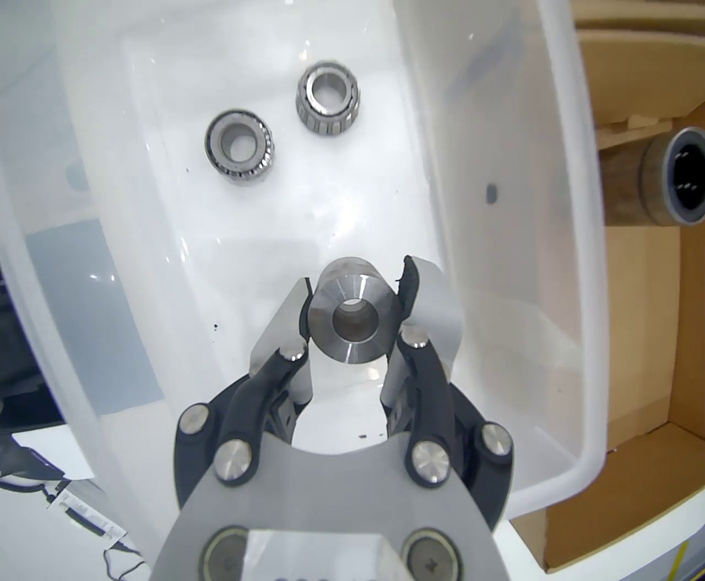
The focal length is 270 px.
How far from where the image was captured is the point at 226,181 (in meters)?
0.163

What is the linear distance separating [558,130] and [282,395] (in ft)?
0.415

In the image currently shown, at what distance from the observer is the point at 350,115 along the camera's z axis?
15.3cm

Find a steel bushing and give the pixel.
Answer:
(348, 319)

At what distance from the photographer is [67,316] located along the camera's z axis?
16.9 centimetres

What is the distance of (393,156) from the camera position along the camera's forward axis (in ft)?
0.552

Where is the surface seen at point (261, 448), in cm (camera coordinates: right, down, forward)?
(-2.0, 4.0, 6.1)

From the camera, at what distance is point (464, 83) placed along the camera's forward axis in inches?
4.77

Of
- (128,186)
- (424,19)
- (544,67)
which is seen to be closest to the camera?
(544,67)

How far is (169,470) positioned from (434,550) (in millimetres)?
228

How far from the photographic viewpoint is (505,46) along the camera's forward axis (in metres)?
0.093

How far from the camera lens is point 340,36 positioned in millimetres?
154

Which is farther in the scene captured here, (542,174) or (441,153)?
(441,153)

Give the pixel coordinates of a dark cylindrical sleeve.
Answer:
(656,185)

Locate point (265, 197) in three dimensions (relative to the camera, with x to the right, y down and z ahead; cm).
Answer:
(-5.1, -5.2, 16.6)

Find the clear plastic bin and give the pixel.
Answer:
(571,307)

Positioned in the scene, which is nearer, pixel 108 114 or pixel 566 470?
pixel 566 470

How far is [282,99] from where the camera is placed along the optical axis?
0.158 metres

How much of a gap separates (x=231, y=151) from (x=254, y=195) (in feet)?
0.090
